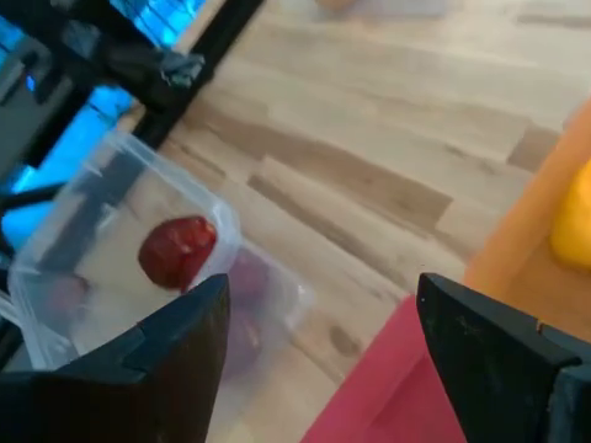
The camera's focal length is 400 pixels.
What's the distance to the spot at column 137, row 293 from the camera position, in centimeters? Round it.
51 cm
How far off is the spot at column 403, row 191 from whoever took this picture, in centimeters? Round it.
37 cm
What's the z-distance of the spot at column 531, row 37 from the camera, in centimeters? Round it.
36 cm
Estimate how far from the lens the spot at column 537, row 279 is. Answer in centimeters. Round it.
28 cm
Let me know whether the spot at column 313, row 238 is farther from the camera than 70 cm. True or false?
False
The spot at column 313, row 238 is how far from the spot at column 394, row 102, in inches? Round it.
6 in
